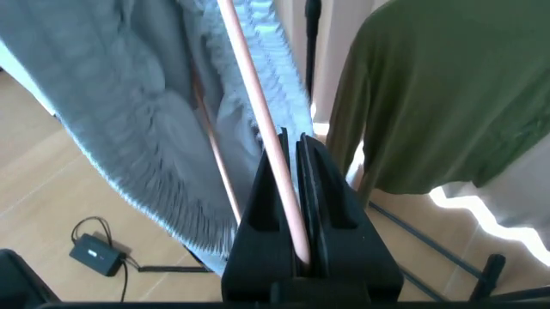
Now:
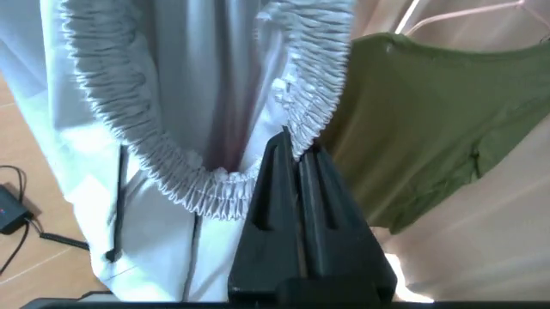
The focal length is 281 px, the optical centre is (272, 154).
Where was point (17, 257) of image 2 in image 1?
[128, 293]
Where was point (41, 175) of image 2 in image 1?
[119, 217]
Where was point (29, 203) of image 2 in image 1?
[119, 245]
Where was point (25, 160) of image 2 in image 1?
[102, 207]
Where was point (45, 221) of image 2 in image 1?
[137, 257]
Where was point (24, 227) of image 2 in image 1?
[122, 266]
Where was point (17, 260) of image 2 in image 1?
[129, 295]
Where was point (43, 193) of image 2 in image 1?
[126, 233]
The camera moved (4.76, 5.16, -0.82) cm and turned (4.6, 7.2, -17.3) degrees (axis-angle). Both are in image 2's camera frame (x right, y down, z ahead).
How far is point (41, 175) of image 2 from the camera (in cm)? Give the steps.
Same point in image 1: (119, 217)
Lens distortion: small
With the camera's turn undone = (119, 217) rotated by (-4.6, -7.2, 17.3) degrees = (50, 188)
Shift in y = 188 - 175 = 13 px
Pixels from centre = 188 - 154 = 34 px
Depth = (focal length × move down - pixels from centre × move ahead) / shift = (281 × 5.16 - 34 × (-0.82)) / 13 = (1449.96 - (-27.88)) / 13 = 1477.84 / 13 = 113.7 cm
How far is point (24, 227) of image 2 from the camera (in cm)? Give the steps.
Same point in image 1: (122, 266)
Lens distortion: small
With the camera's turn undone = (122, 266) rotated by (-4.6, -7.2, 17.3) degrees = (33, 242)
Shift in y = 242 - 227 = 15 px
Pixels from centre = 242 - 154 = 88 px
Depth = (focal length × move down - pixels from centre × move ahead) / shift = (281 × 5.16 - 88 × (-0.82)) / 15 = (1449.96 - (-72.16)) / 15 = 1522.12 / 15 = 101.5 cm
